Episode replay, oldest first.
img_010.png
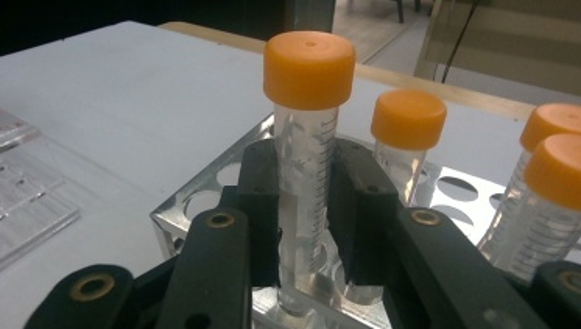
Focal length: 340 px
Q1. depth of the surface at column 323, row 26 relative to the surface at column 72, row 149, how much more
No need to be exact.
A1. 165 centimetres

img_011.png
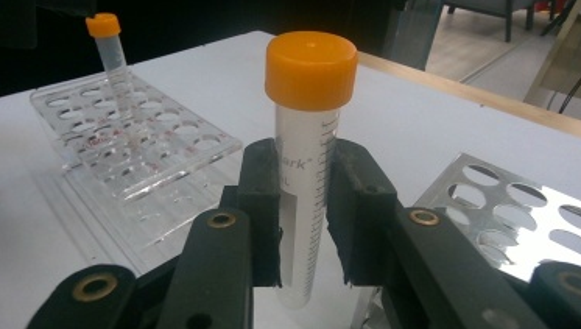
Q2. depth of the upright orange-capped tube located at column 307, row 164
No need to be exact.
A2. 8 centimetres

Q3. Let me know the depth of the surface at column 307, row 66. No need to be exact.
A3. 6 centimetres

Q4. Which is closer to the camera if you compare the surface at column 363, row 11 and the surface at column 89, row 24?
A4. The surface at column 89, row 24

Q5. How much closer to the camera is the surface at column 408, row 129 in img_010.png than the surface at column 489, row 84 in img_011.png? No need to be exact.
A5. 213 centimetres

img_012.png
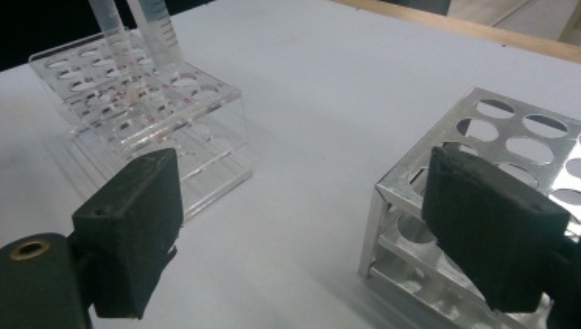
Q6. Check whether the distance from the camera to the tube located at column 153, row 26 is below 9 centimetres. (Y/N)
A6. N

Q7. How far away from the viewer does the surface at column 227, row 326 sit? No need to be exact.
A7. 17 centimetres

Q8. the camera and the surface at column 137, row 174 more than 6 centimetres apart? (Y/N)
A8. Y

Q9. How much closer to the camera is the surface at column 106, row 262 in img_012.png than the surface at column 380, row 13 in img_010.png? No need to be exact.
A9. 340 centimetres

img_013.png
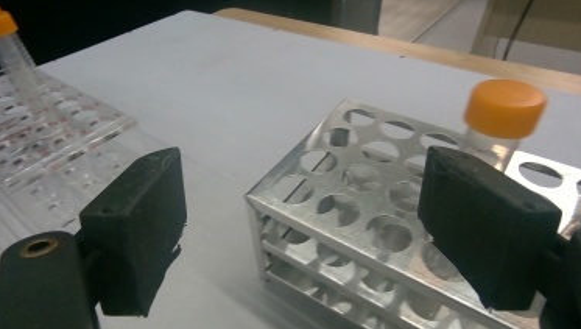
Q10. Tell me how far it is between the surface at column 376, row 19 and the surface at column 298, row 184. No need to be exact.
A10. 208 centimetres

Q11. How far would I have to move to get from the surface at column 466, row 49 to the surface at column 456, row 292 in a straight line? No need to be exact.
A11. 239 centimetres

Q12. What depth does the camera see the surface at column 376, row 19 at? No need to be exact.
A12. 200 centimetres

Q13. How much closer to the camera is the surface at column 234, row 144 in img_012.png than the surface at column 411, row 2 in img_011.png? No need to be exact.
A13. 127 centimetres

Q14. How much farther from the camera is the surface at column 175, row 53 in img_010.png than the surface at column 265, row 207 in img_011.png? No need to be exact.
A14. 40 centimetres

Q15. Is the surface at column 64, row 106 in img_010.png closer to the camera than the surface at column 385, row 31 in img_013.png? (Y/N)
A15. Y

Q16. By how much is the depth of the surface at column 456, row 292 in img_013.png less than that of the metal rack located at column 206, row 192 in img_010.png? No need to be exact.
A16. 3 centimetres

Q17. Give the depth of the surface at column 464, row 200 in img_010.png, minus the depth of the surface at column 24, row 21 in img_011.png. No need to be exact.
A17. 3 centimetres

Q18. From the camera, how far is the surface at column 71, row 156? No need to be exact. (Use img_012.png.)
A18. 27 centimetres

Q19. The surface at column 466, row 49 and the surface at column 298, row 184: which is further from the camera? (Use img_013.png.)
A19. The surface at column 466, row 49

